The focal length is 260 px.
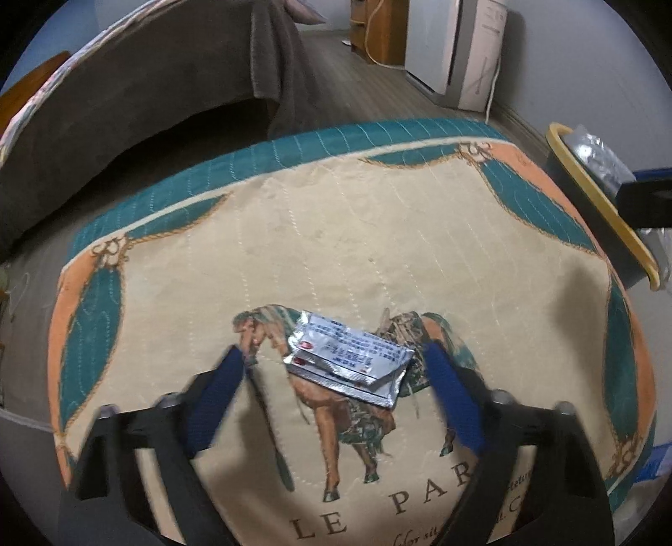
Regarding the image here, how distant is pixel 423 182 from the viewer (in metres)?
0.173

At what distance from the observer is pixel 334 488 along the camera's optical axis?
3.50 inches

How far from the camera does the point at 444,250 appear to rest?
14.9 centimetres

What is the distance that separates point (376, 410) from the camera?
4.23 inches

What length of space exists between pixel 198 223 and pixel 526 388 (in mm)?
231

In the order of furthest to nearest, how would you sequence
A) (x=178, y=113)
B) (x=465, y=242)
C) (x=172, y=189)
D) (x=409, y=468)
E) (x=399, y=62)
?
(x=399, y=62) > (x=178, y=113) > (x=172, y=189) > (x=465, y=242) > (x=409, y=468)

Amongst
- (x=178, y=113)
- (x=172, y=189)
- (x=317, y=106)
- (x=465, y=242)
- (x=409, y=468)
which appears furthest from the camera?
(x=317, y=106)

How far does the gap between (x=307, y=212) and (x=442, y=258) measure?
3.54 inches

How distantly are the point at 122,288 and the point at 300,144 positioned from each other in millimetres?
177

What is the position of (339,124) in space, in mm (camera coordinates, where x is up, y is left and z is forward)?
(436, -9, 651)

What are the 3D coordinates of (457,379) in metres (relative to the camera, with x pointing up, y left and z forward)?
(-0.038, -0.044, 0.083)

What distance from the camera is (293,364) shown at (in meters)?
0.117

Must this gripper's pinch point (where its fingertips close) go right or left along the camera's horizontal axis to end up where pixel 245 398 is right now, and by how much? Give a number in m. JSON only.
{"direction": "left", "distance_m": 0.044}

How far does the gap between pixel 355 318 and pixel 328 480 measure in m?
0.083

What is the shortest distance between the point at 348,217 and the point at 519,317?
124 millimetres

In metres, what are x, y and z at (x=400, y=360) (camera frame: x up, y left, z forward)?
(-0.039, -0.030, 0.114)

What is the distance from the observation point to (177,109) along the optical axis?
17.53 inches

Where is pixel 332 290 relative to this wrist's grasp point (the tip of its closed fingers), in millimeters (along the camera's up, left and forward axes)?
(28, 2, 9)

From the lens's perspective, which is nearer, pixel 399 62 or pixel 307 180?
pixel 307 180

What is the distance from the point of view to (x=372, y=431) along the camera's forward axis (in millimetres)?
103

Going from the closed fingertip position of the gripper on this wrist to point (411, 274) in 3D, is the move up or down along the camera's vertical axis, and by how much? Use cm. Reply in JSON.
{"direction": "up", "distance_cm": 3.7}

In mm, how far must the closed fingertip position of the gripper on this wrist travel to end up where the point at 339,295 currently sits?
26

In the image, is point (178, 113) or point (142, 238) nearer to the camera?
point (142, 238)

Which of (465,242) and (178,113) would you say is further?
(178,113)

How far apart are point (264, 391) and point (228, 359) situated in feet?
0.091

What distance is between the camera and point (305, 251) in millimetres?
151

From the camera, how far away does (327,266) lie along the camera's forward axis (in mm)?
146
